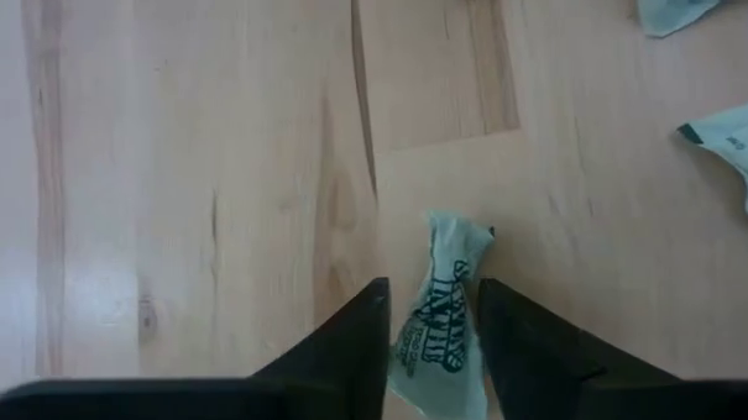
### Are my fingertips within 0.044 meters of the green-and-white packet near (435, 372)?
Yep.

